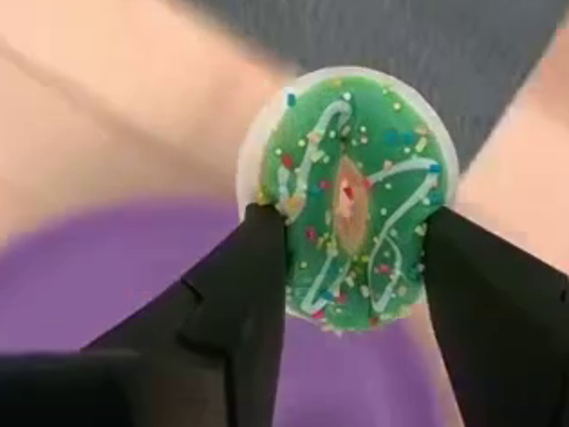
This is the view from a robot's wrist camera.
Looking at the picture, what's the actual width of the small green-iced donut, in cm?

Approximately 3.5 cm.

Give me the range from the camera to the small green-iced donut. Measure in cm.

The camera is 10.3 cm from the small green-iced donut.

